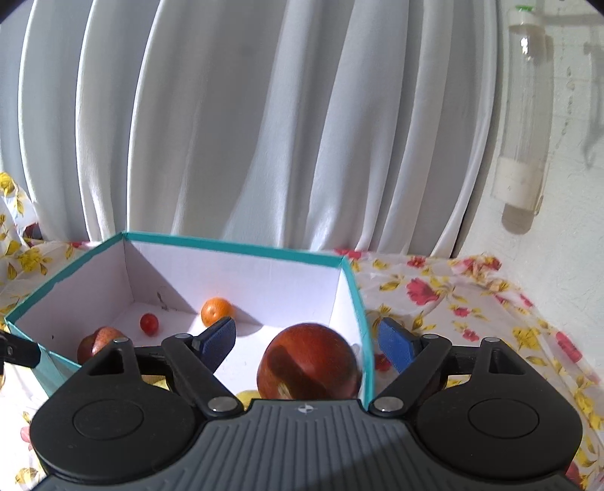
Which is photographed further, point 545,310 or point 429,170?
point 429,170

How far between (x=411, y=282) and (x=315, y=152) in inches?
11.77

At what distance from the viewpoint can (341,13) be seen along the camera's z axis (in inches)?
14.49

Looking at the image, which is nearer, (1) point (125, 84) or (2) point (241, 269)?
(2) point (241, 269)

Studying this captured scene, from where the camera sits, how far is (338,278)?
31.9 cm

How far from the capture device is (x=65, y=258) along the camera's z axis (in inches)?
16.28

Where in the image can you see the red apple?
(308, 363)

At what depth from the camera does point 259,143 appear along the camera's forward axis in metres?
0.468

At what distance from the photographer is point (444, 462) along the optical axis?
1.44 inches

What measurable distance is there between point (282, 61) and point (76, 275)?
445 millimetres

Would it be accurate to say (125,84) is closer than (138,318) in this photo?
No

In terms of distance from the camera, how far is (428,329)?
0.379 metres

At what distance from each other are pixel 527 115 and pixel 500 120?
0.088 metres

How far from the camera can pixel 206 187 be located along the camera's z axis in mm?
480

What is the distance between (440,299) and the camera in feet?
1.496

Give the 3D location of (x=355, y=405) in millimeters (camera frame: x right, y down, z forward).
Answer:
(11, 34, 56)

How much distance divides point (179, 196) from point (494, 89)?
2.258 feet

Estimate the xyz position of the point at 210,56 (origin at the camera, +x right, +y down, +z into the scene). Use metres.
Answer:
(-0.159, -0.332, 0.367)
